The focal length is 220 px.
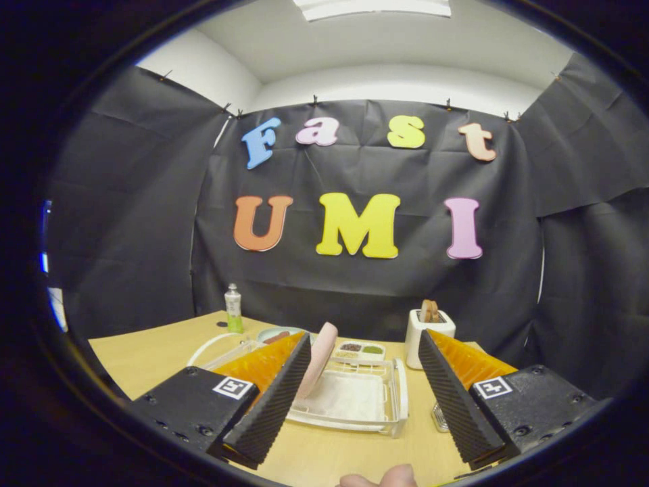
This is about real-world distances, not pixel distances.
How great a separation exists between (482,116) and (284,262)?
1373 millimetres

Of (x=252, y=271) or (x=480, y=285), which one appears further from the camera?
(x=252, y=271)

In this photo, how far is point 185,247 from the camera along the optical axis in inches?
39.44

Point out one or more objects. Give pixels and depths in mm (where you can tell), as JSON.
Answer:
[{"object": "white dish rack", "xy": [395, 396]}, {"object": "pink plate", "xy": [319, 359]}, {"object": "green bottle", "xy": [233, 309], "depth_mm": 687}, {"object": "white toaster", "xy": [415, 339]}, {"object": "teal dish", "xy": [293, 331]}]

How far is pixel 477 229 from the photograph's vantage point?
741 millimetres

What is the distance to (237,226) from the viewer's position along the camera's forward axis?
1015 millimetres

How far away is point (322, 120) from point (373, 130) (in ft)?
0.939

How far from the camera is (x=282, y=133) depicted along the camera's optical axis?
1018 millimetres

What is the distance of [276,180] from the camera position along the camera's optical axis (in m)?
0.987

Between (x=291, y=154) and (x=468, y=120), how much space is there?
965 millimetres

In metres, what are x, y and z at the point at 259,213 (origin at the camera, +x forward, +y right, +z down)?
(0.994, -0.313, -0.161)

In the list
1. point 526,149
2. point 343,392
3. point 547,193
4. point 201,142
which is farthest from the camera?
point 201,142

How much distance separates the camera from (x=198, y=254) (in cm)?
104.3

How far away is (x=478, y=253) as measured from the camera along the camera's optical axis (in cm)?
73.2

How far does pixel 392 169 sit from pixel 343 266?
519 mm

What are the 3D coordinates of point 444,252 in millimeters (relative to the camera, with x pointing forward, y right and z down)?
(771, 472, 40)

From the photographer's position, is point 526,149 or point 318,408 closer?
point 318,408

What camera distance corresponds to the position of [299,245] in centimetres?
92.5
